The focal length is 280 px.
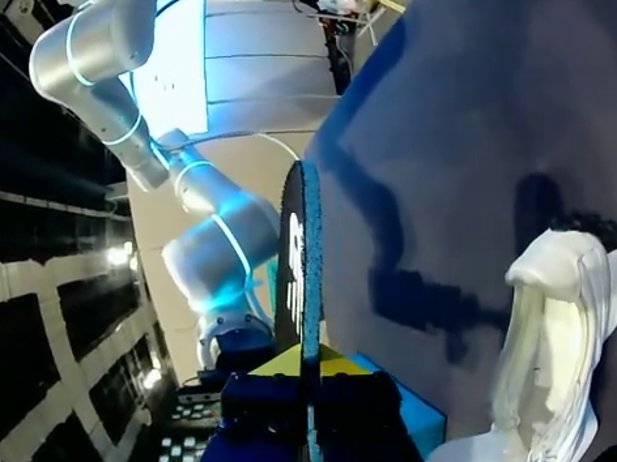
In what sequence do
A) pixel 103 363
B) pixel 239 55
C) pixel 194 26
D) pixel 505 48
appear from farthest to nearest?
pixel 103 363 > pixel 239 55 > pixel 194 26 > pixel 505 48

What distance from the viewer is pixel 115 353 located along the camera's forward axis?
4.595 metres

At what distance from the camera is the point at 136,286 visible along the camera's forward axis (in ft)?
18.950

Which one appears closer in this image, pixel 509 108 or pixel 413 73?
pixel 509 108

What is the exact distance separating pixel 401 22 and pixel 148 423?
8019 mm

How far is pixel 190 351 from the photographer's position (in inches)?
85.19

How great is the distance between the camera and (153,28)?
10.09 inches

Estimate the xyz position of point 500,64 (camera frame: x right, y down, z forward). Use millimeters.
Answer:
(197, -176, 196)

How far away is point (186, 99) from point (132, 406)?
6.822 metres

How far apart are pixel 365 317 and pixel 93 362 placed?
19.552 ft

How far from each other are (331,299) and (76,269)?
5.645 meters

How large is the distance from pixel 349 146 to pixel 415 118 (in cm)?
25.4

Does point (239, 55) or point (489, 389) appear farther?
point (239, 55)

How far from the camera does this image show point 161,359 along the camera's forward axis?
5.849m

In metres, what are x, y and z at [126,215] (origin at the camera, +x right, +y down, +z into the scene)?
(-4.480, -0.404, 5.734)

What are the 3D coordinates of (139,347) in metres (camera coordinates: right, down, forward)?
(-4.252, 2.879, 5.521)

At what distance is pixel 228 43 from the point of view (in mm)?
1996

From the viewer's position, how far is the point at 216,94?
2005 mm

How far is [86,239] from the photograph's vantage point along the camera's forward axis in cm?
442.3

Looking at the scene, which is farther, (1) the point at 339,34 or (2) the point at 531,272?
(1) the point at 339,34

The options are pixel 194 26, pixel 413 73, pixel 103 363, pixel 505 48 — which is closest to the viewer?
pixel 505 48

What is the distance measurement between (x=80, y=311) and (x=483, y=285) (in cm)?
612.6

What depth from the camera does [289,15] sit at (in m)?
2.124
